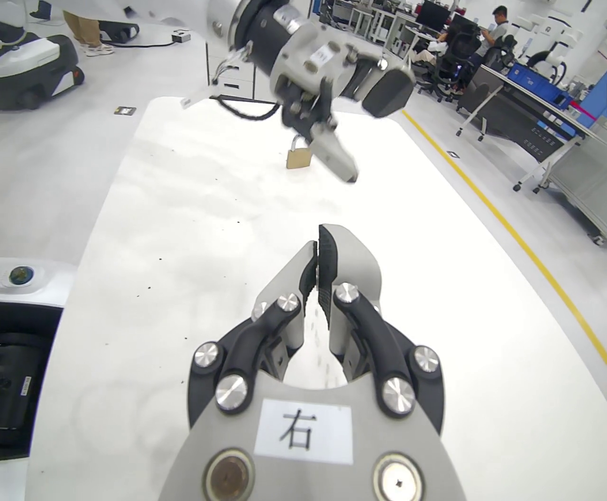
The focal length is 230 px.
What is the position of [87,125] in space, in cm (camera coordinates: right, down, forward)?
(-161.7, -79.4, 148.5)

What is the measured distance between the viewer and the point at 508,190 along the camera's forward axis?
2103 mm

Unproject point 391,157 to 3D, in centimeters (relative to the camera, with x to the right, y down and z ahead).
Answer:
(17.9, -17.0, 49.3)

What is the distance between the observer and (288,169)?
39.2cm

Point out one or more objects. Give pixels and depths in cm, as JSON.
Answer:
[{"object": "small brass padlock", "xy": [298, 157], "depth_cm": 38.8}]

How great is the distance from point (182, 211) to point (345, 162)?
0.23 metres

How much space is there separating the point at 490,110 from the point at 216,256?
3.48 m

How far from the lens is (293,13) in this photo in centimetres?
17.7

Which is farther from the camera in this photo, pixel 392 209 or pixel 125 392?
pixel 392 209

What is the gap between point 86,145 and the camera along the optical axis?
1.36 m

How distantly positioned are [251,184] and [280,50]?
0.20 meters

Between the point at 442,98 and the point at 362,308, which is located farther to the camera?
the point at 442,98

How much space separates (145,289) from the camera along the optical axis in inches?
8.72

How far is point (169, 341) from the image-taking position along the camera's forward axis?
0.20 metres

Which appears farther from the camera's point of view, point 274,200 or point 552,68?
point 552,68

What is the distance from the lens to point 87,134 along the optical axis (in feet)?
4.69

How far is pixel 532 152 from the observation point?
7.003 feet

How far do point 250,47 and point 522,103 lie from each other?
3238 millimetres
